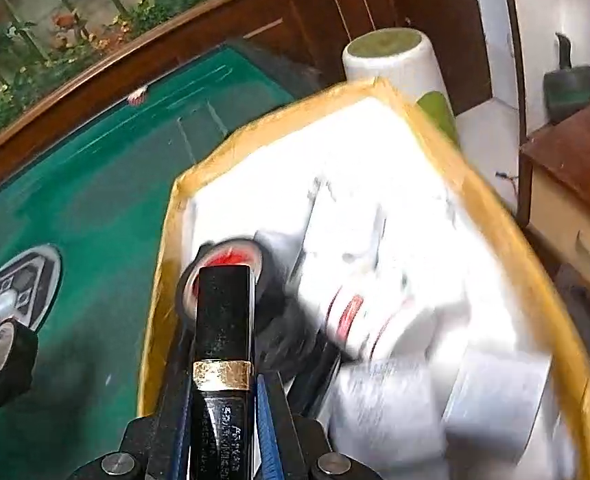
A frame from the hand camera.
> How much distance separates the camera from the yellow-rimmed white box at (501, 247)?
roughly 18.2 centimeters
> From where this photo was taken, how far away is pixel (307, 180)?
roughly 26.6 centimeters
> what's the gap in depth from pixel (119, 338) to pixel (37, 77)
roughly 88.8 centimeters
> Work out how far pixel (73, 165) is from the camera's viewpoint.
roughly 57.1 centimeters
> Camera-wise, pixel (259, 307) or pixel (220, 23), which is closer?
pixel (259, 307)
